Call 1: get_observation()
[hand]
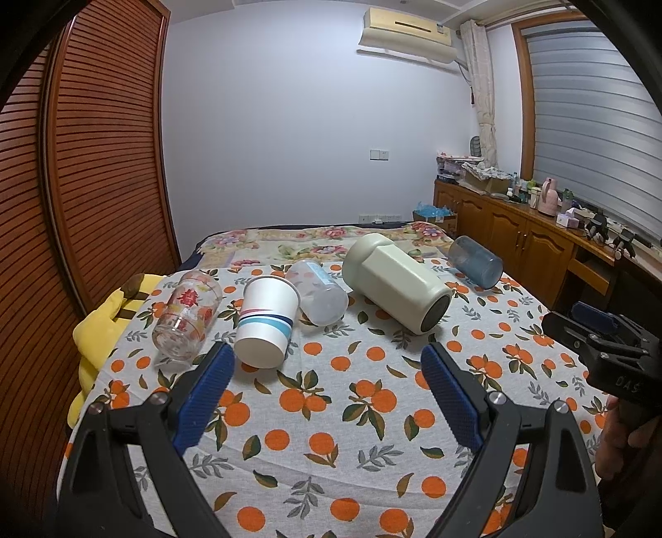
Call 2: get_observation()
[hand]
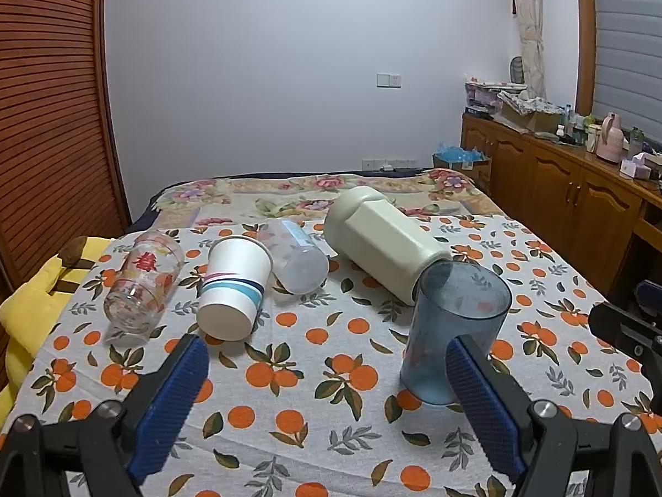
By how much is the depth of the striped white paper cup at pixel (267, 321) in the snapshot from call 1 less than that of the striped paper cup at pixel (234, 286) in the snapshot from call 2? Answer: 0.049 m
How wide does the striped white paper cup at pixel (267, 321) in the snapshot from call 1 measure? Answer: 0.056 m
